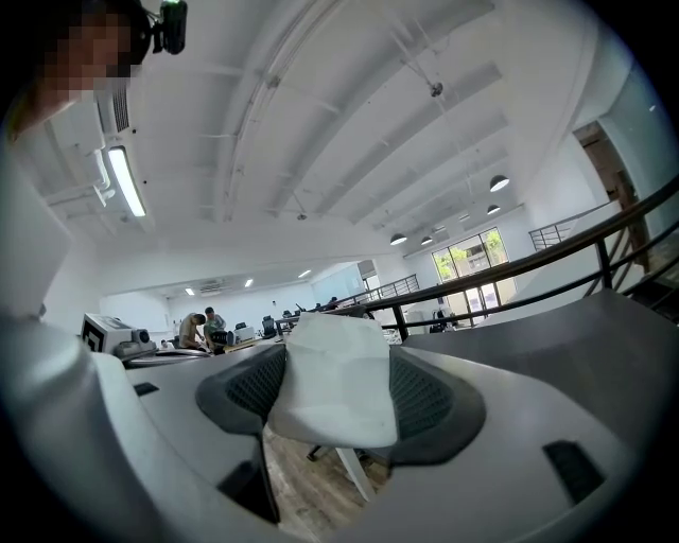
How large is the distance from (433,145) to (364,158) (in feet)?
5.822

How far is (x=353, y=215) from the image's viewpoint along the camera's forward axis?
18.644 ft

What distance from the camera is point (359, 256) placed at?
5770mm

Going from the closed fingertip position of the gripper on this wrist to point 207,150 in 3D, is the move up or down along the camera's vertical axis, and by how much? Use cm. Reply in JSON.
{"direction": "up", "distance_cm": 184.4}

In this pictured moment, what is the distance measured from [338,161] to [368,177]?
3.525 ft

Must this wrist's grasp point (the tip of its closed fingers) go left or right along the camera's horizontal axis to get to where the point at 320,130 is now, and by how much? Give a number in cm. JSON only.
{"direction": "left", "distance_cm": 29.1}

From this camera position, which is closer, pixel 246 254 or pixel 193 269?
pixel 193 269

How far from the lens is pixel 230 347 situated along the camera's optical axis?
2.607m

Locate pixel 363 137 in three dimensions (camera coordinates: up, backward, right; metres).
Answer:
(2.624, -2.592, 0.487)

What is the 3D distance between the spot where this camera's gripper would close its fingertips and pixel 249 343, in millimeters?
3570

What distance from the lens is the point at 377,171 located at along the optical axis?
3645 millimetres

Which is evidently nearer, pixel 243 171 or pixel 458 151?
pixel 243 171

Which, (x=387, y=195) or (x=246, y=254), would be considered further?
(x=387, y=195)

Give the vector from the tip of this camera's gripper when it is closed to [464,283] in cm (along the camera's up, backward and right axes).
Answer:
(-2.1, -70.3, 75.1)

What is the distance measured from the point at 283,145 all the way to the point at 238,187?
108.8 cm

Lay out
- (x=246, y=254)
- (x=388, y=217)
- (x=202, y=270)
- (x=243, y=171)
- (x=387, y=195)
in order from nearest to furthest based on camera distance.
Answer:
(x=243, y=171), (x=202, y=270), (x=246, y=254), (x=387, y=195), (x=388, y=217)

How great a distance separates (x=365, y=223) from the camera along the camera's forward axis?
6230 mm

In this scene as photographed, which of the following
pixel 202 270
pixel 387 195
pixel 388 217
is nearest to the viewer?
pixel 202 270

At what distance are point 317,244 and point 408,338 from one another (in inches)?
165.16

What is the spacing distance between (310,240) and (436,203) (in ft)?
16.322

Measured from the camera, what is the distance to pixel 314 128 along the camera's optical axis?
2.139 metres

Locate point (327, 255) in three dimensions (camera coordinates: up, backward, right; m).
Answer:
(0.501, -4.924, -0.346)

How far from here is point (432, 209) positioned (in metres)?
5.783

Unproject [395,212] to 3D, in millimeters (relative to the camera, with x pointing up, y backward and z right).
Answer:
(2299, -5893, 2219)

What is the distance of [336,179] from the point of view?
12.121ft

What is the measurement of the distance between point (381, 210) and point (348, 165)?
260.1 cm

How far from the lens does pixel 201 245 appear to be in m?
2.831
